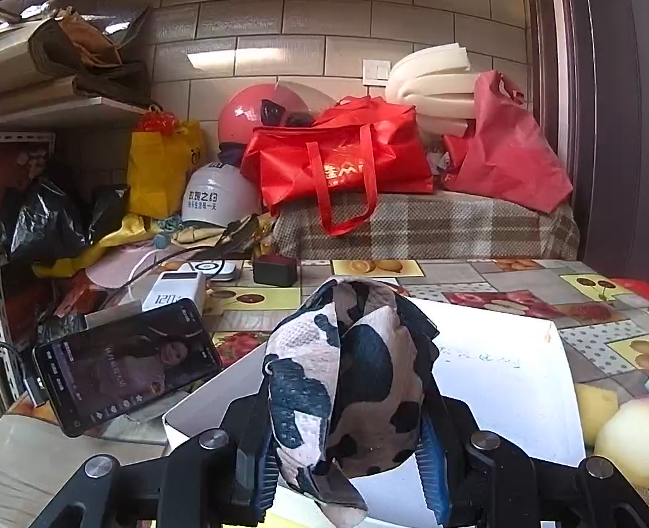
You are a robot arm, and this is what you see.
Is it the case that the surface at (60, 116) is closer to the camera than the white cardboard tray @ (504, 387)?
no
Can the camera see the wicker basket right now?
no
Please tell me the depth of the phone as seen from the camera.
roughly 279mm
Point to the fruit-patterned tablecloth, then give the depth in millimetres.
(593, 292), 570mm
